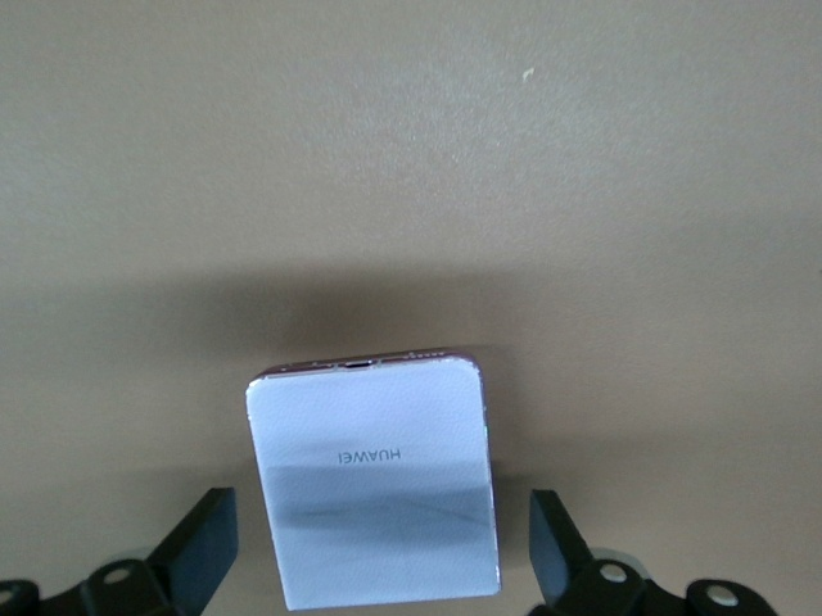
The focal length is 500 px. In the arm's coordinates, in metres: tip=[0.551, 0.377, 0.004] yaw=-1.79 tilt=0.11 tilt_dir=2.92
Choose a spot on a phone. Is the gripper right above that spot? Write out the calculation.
Phone: at (373, 443)
Where the gripper would land: (383, 501)
Offset right in the image ≈ -0.002 m
Offset up in the image ≈ 0.027 m
Image right, in the arm's axes = (cos(yaw), sin(yaw)) = (cos(-1.79), sin(-1.79)) = (-0.217, -0.976)
Image up, in the arm's axes = (-sin(yaw), cos(yaw)) = (0.976, -0.217)
Move = offset right × image right + offset up × image up = -0.002 × (-0.217, -0.976) + 0.027 × (0.976, -0.217) = (0.027, -0.004) m
New position = tip + move = (0.551, 0.377) + (0.027, -0.004) = (0.578, 0.373) m
Length of the move = √(0.027² + (-0.004)²) = 0.027 m
Lined up (within 0.02 m)? 0.027 ≥ 0.02, so no
